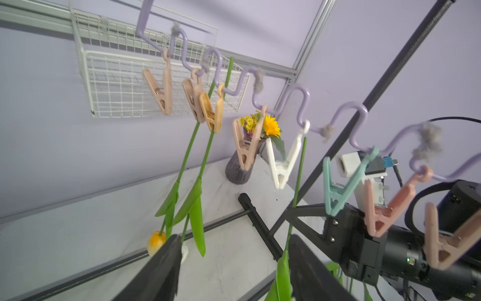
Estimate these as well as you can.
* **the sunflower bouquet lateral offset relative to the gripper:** 10.5 cm right
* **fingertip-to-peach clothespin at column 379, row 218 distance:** 15.9 cm
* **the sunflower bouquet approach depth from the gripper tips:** 41.4 cm
